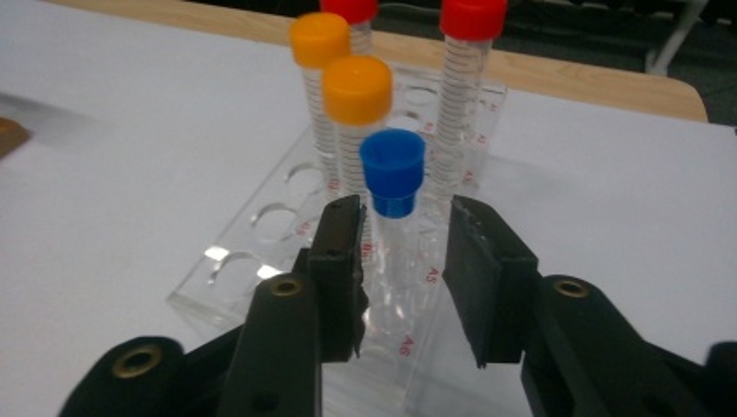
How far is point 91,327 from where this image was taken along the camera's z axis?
18.9 cm

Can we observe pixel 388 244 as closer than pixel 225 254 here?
Yes

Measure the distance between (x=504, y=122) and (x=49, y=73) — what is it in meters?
0.410

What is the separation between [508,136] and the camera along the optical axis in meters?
0.271

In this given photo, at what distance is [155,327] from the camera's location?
0.188 meters

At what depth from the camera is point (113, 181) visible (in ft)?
0.840

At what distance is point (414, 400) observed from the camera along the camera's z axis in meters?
0.161

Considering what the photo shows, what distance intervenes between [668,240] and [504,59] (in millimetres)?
235

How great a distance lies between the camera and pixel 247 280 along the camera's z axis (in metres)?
0.126

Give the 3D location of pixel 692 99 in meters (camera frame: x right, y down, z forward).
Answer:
(0.280, -0.093, 0.323)

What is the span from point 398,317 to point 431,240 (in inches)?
1.11

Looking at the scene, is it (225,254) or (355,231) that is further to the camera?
(225,254)

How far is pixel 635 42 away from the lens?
1538 millimetres

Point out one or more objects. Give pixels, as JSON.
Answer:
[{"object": "clear plastic rack", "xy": [261, 261]}]

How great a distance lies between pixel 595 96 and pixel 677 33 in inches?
52.14

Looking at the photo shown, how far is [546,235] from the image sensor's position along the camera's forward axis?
0.216 meters

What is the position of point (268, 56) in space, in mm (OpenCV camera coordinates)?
(-94, -143, 356)

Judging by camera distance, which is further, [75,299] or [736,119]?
[736,119]
